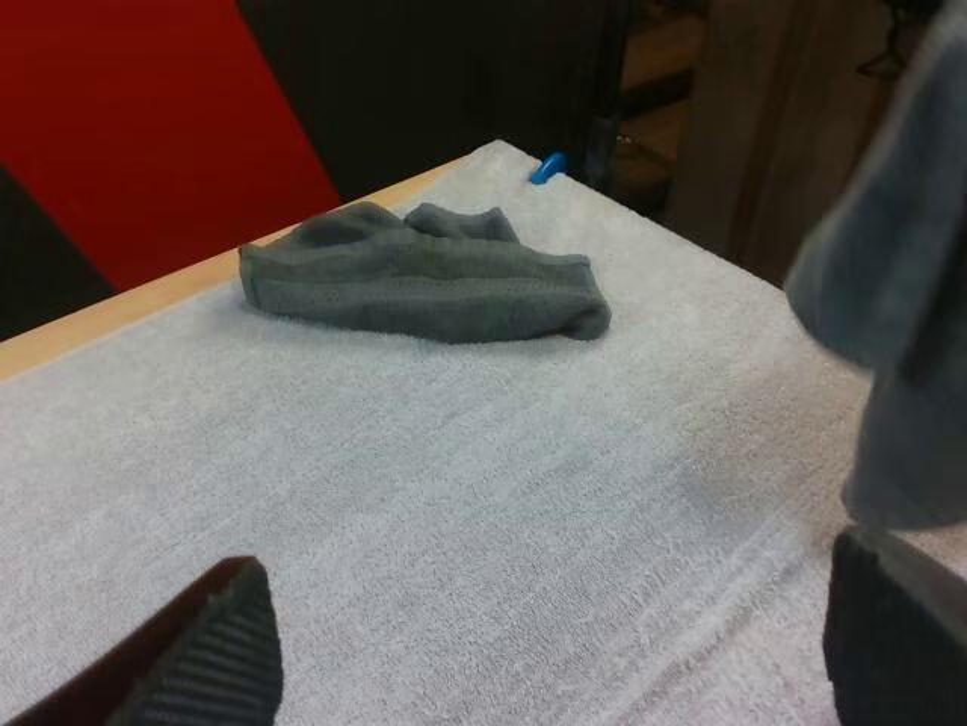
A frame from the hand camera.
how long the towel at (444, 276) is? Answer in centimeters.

That's around 26.8 cm.

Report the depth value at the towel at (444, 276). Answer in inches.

Close to 27.0 in.

